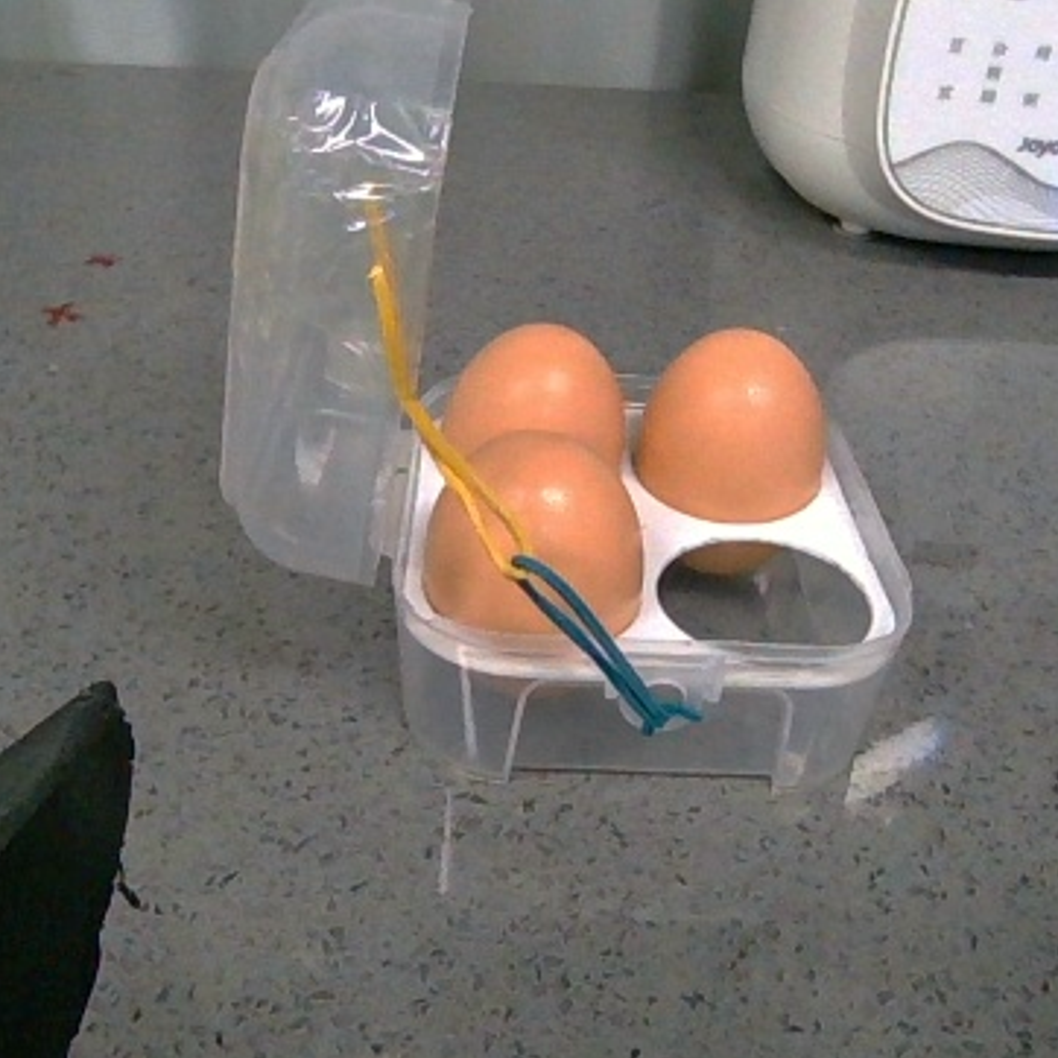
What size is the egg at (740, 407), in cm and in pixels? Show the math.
Real span ≈ 4.5 cm
Edges: (717, 522), (756, 330)
Span in pixels = sqrt((756 - 717)^2 + (522 - 330)^2) = 196 px
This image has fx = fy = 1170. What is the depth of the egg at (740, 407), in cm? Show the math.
Distance from the camera = focal length * real span / span in pixels = 1170 * 4.5 / 196 = 26.9 cm
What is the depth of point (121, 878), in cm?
20.7
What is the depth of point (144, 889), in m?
0.205
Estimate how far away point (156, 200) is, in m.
0.499
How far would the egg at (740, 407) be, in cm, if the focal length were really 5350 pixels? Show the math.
Distance from the camera = focal length * real span / span in pixels = 5350 * 4.5 / 196 = 122.8 cm
